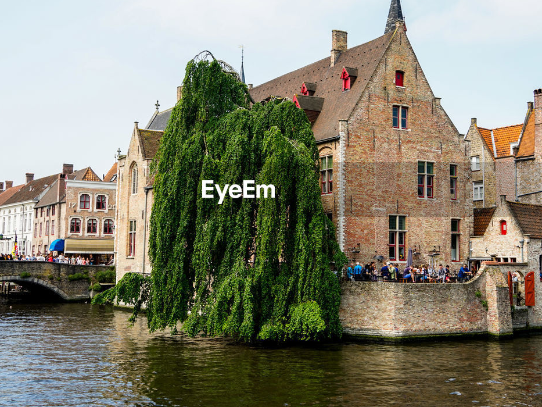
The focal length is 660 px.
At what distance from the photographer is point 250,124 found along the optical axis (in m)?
23.9

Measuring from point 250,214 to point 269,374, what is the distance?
6.77 metres

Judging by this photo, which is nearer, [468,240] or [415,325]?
[415,325]

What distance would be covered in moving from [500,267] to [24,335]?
20.0 m

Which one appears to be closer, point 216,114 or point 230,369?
point 230,369

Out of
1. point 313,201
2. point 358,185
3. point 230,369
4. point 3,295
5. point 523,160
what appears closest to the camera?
point 230,369

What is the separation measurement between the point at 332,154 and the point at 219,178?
7663 mm

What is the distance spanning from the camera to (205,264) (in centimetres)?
2288

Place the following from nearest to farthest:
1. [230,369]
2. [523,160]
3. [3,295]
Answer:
[230,369] → [523,160] → [3,295]

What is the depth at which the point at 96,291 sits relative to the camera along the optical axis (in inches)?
1821

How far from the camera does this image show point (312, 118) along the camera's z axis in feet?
107

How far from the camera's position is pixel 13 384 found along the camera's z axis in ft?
58.6

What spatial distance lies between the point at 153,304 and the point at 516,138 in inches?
907

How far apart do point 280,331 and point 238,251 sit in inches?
122

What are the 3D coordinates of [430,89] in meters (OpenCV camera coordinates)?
(7.67, -5.48, 31.55)

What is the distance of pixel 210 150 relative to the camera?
942 inches

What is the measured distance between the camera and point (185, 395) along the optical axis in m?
16.2

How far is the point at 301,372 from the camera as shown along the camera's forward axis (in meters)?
18.9

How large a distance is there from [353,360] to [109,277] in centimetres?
2907

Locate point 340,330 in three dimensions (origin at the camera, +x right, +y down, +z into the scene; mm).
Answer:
(2528, 4594, 23996)

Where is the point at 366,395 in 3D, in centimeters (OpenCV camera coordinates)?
(236, 473, 1637)

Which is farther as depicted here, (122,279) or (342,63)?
(342,63)

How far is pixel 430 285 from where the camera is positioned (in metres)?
25.6
